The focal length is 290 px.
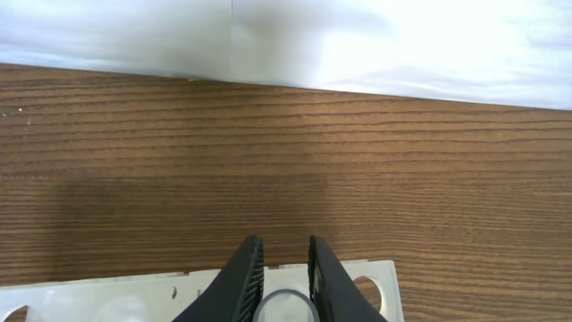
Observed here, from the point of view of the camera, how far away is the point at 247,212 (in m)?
0.208

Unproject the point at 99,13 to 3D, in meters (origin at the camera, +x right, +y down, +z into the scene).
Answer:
(-0.116, -0.093, 0.179)

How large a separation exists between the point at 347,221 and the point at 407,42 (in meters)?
0.135

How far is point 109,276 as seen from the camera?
0.181 m

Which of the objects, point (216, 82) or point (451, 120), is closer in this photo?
point (216, 82)

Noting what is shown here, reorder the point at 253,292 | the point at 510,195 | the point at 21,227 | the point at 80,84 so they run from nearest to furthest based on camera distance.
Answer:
the point at 253,292 < the point at 21,227 < the point at 80,84 < the point at 510,195

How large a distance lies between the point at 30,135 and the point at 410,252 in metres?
0.286

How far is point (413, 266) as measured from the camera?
21.4 cm

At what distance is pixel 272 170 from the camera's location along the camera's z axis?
22.2cm

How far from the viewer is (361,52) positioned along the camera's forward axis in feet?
0.698

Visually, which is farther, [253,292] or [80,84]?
[80,84]

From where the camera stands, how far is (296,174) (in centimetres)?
22.3

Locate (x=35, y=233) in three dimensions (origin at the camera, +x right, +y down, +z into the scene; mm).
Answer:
(-160, 44, 184)

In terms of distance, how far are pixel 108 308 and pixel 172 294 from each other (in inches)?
1.01

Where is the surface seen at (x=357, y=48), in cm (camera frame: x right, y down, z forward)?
(5.2, -8.3, 20.9)

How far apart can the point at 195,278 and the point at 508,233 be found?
9.70 inches

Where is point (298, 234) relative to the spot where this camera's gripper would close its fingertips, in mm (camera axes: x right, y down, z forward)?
(9, 22, 111)

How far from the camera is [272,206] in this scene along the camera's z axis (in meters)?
0.213

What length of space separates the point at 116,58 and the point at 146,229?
12.8 cm

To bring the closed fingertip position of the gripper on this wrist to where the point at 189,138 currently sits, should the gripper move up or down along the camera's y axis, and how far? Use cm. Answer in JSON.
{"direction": "up", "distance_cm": 4.8}

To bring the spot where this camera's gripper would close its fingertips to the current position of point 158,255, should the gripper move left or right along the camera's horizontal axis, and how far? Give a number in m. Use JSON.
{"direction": "left", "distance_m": 0.084}

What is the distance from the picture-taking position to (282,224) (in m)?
0.210

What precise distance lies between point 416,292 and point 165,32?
0.821ft

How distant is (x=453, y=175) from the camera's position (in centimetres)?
24.5

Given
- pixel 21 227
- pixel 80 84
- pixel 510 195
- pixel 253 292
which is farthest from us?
pixel 510 195

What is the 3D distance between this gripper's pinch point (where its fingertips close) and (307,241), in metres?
0.115
